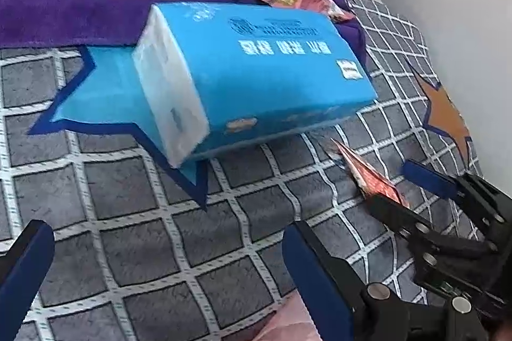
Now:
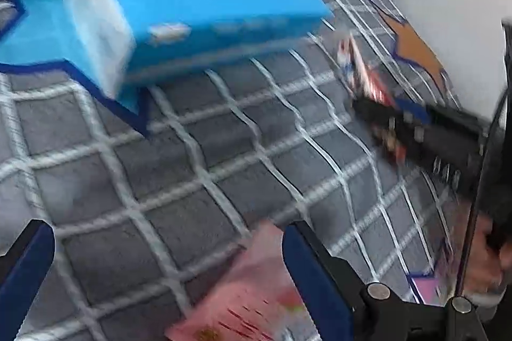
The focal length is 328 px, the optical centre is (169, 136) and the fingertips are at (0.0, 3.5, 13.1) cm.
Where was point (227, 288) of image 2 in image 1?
out of view
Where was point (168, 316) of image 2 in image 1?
out of view
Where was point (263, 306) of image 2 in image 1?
out of view
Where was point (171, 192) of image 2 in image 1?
[221, 260]
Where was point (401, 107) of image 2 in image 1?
[424, 185]
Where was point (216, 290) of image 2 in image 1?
out of view
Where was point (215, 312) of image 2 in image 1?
out of view
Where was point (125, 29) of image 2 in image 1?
[201, 116]
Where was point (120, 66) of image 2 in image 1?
[189, 144]
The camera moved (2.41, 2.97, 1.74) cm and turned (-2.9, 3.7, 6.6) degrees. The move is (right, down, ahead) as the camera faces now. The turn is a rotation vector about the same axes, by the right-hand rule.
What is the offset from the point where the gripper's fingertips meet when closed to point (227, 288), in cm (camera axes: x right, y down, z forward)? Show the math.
Same point in image 1: out of view, so can't triangulate
Estimated depth ≈ 13.4 cm
Right of the camera ≈ 2.6 cm
Down from the camera ≈ 6.8 cm
From the fingertips = (right, down, depth) - fingertips = (2.6, 6.8, 13.4) - (0.0, 3.5, 13.1) = (2.6, 3.3, 0.3) cm
If I closed now, would that point be between the fingertips? no
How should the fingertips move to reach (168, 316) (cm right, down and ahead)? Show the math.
Same point in image 1: out of view, so can't triangulate
Estimated depth ≈ 13.1 cm
Right of the camera ≈ 0.0 cm
Down from the camera ≈ 8.0 cm
From the fingertips = (right, down, depth) - fingertips = (0.0, 8.0, 13.1) - (0.0, 3.5, 13.1) = (0.0, 4.5, 0.0) cm
If I closed now, would that point be between the fingertips? no
